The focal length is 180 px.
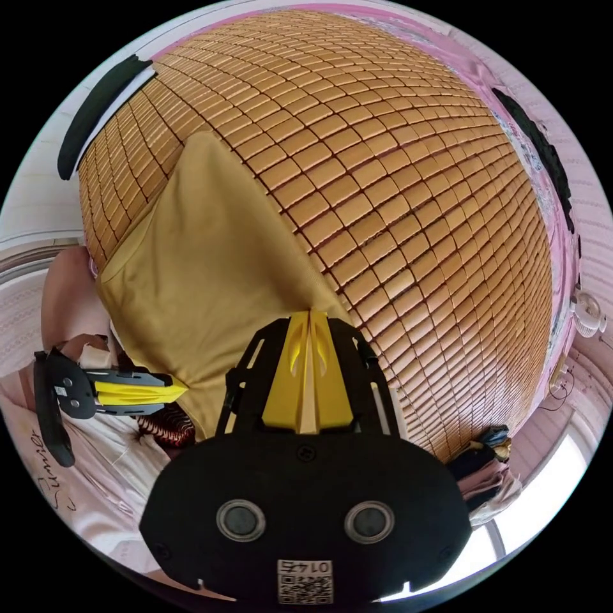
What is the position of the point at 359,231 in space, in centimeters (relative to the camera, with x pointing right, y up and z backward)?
(5.7, 8.6, -17.3)

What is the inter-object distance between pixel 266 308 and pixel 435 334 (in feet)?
0.738

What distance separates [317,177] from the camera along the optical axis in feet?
0.516

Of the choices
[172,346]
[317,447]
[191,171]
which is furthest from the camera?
[172,346]

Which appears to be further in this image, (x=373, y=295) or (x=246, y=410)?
(x=373, y=295)

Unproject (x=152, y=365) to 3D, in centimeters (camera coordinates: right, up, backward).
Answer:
(-24.2, -8.3, -21.3)

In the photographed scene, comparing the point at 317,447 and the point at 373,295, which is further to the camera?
the point at 373,295

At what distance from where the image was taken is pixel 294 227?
0.171 metres

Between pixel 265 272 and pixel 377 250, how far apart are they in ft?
0.401

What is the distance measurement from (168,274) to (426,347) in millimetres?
350

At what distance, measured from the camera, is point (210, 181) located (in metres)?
0.148

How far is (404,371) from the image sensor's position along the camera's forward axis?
221mm

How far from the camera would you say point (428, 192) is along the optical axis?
6.33 inches

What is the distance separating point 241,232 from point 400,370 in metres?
0.260

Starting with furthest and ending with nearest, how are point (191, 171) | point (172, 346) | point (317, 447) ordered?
point (172, 346) > point (191, 171) > point (317, 447)

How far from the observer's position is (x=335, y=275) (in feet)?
0.606

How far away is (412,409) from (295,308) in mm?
255

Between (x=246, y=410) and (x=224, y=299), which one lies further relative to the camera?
(x=224, y=299)

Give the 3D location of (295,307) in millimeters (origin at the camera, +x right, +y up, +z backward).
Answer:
(-11, 6, -188)

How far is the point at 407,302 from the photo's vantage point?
7.71 inches

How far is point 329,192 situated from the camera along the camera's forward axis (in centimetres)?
16.2

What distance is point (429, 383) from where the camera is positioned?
230 mm
